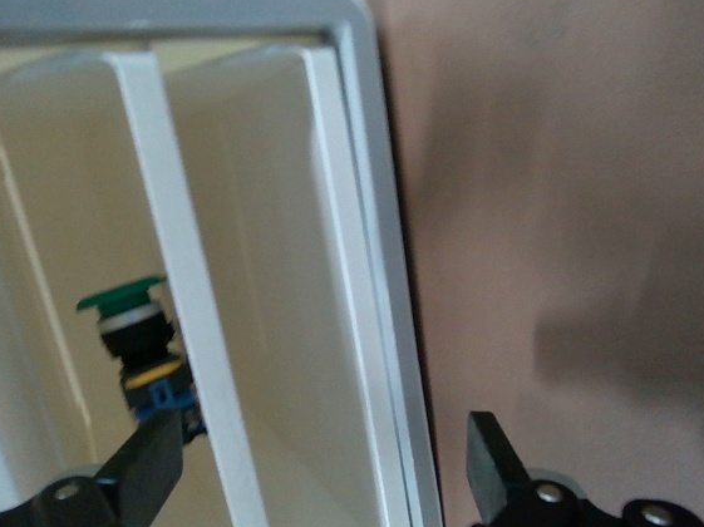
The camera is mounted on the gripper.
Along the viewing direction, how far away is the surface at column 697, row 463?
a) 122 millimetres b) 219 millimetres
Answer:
a) 122 millimetres
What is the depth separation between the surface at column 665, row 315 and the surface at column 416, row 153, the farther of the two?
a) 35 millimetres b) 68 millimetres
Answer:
b) 68 millimetres
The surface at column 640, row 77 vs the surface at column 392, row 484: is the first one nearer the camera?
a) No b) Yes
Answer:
b) Yes
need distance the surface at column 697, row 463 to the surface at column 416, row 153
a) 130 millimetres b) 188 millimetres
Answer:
a) 130 millimetres
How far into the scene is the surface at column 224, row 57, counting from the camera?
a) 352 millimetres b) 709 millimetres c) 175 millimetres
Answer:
c) 175 millimetres
